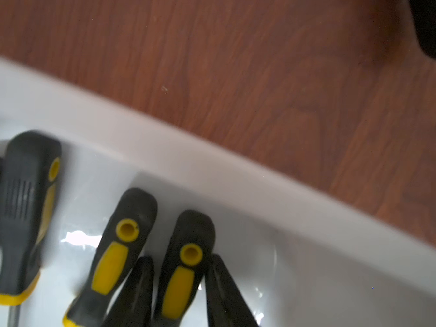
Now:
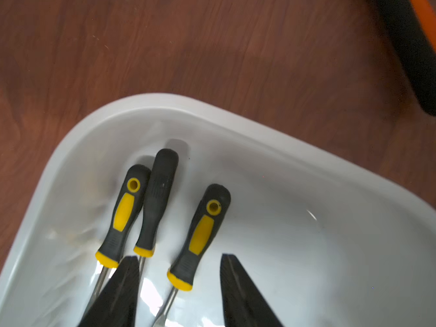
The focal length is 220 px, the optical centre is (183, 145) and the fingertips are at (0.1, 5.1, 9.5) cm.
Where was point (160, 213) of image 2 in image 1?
[31, 238]
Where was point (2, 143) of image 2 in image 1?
out of view
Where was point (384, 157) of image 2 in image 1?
[360, 122]
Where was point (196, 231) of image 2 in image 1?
[101, 264]
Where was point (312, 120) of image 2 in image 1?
[268, 70]
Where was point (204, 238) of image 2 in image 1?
[114, 273]
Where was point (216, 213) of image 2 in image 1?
[131, 238]
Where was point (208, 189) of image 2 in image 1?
[123, 198]
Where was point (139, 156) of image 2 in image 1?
out of view
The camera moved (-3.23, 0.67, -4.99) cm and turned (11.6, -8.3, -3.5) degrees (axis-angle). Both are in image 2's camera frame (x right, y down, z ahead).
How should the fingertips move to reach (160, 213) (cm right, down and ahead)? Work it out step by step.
Same point in image 1: (31, 238)
Lens distortion: small
Without the rotation = (31, 238) rotated by (-11.6, 8.3, 3.5) degrees = (55, 275)
Disparity in x = 55 - 160 = -105 px
Pixels from centre = 55 - 183 = -128 px
Depth = (focal length * move right - pixels from centre * move ahead) / disparity = (220 * (-3.23) - (-128) * (-4.99)) / (-105) = (-710.6 - 638.72) / (-105) = -1349.32 / (-105) = 12.9 cm
Right of the camera: about -1.4 cm
Down from the camera: about 3.7 cm
Offset = (right, down, depth) - fingertips = (-1.4, 3.7, 12.9) - (0.1, 5.1, 9.5) = (-1.5, -1.4, 3.4) cm
Between the fingers? no
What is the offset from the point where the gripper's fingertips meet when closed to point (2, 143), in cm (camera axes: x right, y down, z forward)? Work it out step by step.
Same point in image 1: out of view, so can't triangulate
Depth by eye: about 15.7 cm
Right of the camera = (x - centre x) * depth / focal length = (2 - 183) * 15.7 / 220 = -12.9 cm
Down from the camera = (y - centre y) * depth / focal length = (143 - 145) * 15.7 / 220 = -0.1 cm
Offset = (right, down, depth) - fingertips = (-12.9, -0.1, 15.7) - (0.1, 5.1, 9.5) = (-13.0, -5.2, 6.2) cm
Between the fingers? no
